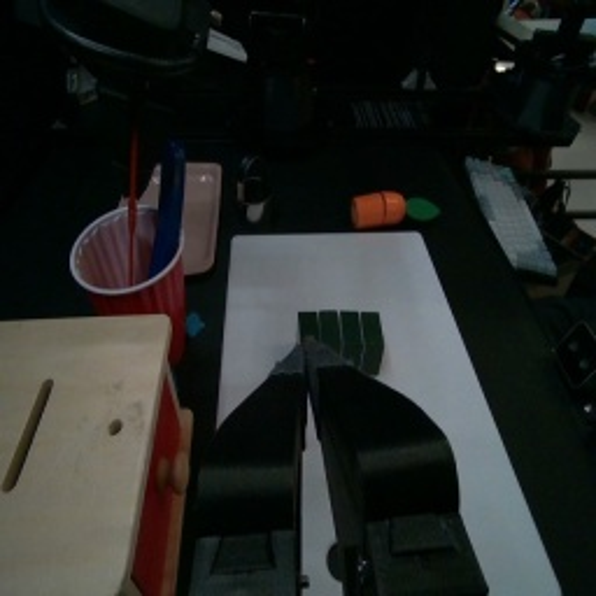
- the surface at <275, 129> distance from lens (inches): 24.5
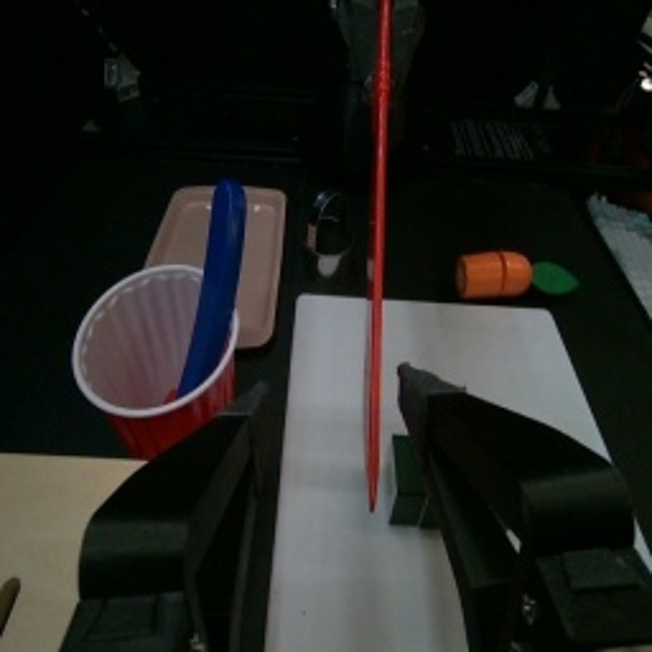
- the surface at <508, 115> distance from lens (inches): 26.9
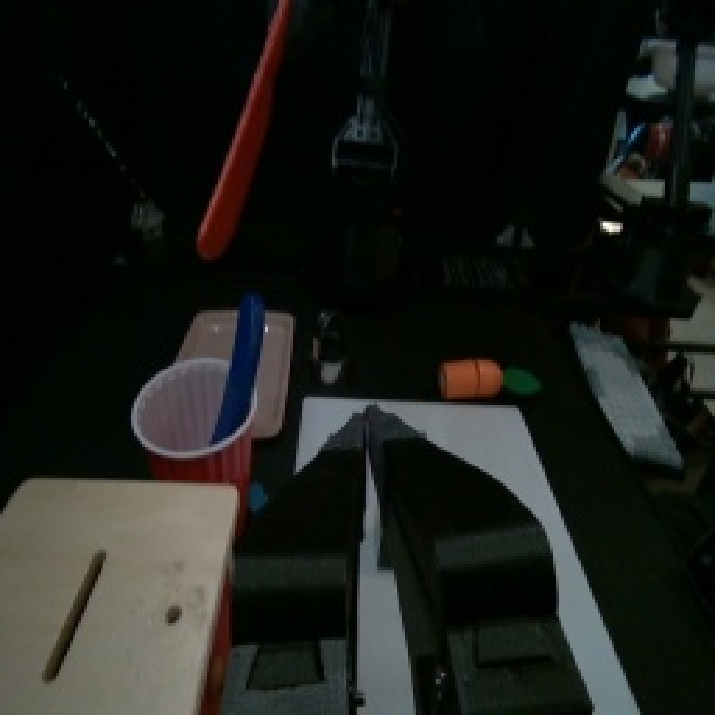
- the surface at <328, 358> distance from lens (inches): 20.8
